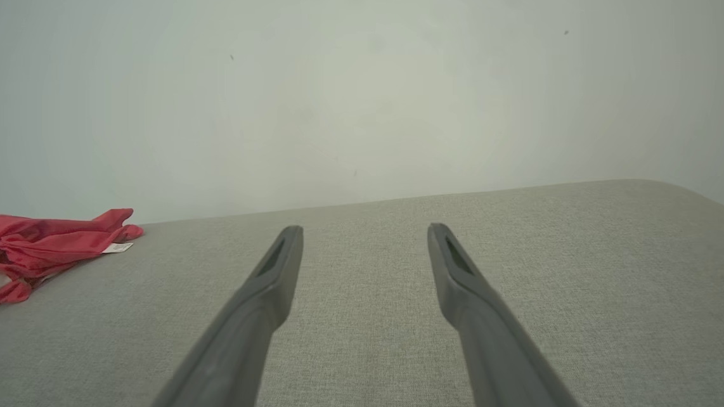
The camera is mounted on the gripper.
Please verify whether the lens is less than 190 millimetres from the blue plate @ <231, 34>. Not found
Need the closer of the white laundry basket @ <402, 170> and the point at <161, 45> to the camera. Can't see any white laundry basket
I need to know which is nearer the camera, the point at <624, 135> or the point at <584, 373>. point at <584, 373>
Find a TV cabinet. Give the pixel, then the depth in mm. Not visible
